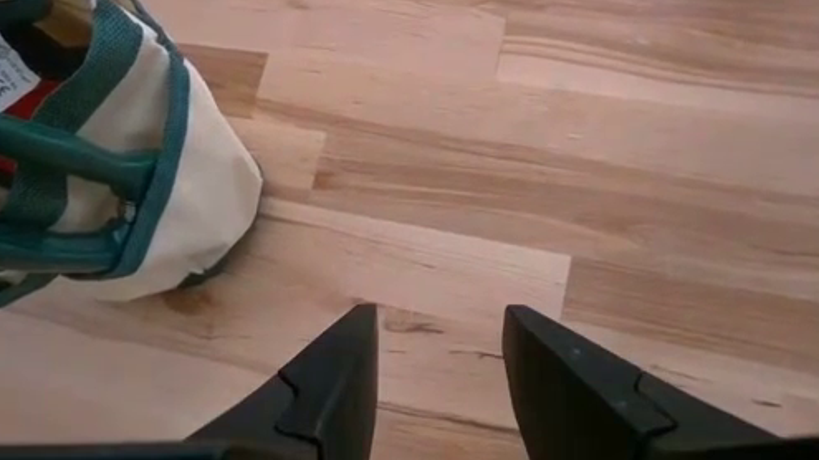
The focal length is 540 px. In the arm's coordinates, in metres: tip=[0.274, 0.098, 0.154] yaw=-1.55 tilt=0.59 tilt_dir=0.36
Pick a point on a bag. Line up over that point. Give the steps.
Bag: pixel (60, 172)
Where the gripper would land: (495, 333)
Error right in the picture ≈ -0.133 m
Error up in the picture ≈ 0.050 m
Picture right, in the arm's axes = (cos(yaw), sin(yaw)) = (cos(-1.55), sin(-1.55)) = (0.021, -1.000)
Picture up, in the arm's axes = (-sin(yaw), cos(yaw)) = (1.000, 0.021)
Move = error right · picture right + error up · picture up = -0.133 · (0.021, -1.000) + 0.050 · (1.000, 0.021) = (0.047, 0.134) m
Target = tip + move = (0.274, 0.098) + (0.047, 0.134) = (0.321, 0.232) m
Length of the move = √(0.047² + 0.134²) = 0.142 m
Lined up already (within 0.02 m)? 0.142 ≥ 0.02, so no
